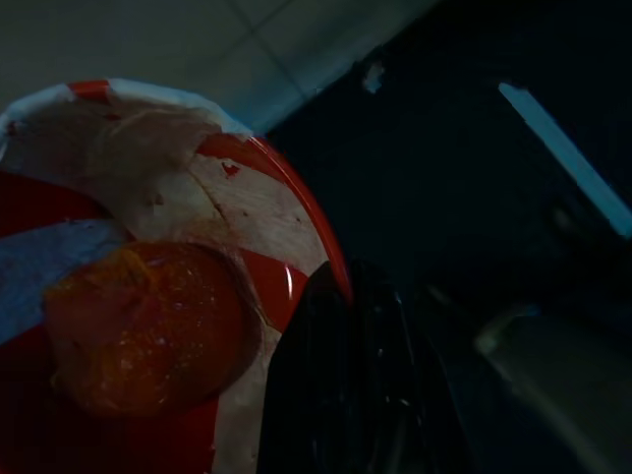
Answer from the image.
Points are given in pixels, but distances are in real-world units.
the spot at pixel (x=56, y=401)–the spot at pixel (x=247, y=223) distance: 8 cm.
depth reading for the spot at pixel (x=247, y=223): 13 cm.
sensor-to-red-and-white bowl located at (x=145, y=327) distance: 12 cm.
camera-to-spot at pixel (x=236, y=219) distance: 13 cm.
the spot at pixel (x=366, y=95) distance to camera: 69 cm.
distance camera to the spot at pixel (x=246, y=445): 13 cm.
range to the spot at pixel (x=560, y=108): 63 cm.
